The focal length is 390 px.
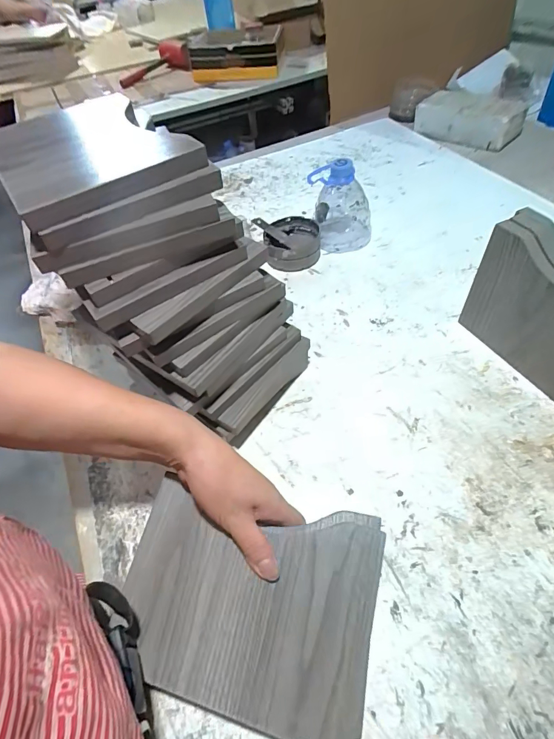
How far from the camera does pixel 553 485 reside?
14.93 inches

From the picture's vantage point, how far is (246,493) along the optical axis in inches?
12.09

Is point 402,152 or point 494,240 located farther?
point 402,152

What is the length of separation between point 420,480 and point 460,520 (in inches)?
1.93

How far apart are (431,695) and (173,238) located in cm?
40.5

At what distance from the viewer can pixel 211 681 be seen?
0.277m

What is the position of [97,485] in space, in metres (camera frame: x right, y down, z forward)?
(-0.194, 0.125, 0.417)

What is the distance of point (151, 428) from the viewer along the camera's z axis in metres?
0.300

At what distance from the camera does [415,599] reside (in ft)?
1.078

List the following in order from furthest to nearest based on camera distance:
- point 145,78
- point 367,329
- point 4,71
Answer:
point 4,71
point 145,78
point 367,329

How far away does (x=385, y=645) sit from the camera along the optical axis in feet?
1.013

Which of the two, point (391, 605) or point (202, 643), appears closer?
point (202, 643)

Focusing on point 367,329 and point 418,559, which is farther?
point 367,329

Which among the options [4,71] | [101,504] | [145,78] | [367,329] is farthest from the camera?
[4,71]

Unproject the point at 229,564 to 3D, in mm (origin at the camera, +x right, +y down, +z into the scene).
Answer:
(-38, 155, 307)

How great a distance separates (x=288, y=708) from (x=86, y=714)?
153 mm

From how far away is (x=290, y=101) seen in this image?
1.438m

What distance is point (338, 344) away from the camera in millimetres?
520

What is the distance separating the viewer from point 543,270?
385mm

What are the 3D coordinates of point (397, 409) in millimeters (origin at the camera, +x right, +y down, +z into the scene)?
(138, 46, 443)

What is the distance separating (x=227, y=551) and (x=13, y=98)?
218.2cm

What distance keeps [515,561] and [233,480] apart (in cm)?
26.1

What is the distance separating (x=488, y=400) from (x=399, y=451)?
0.128 metres
